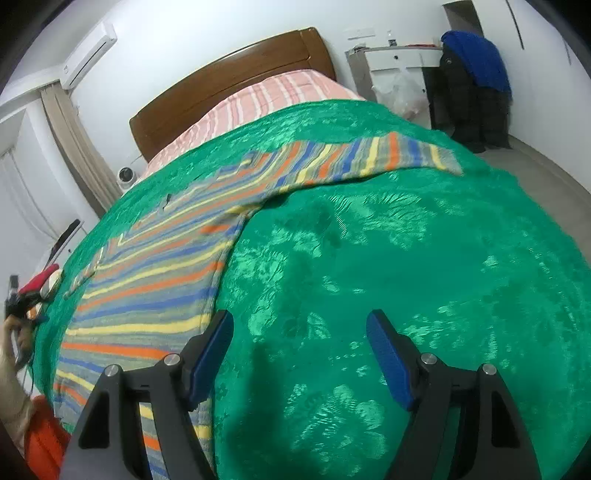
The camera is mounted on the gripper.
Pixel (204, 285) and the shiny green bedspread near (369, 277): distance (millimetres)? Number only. 130
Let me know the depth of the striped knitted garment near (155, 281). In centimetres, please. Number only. 21.0
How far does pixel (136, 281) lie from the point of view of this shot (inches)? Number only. 8.9
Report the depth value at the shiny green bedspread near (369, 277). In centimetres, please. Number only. 14.7
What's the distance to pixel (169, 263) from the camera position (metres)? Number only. 0.226
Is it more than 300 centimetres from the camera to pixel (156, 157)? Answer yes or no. No
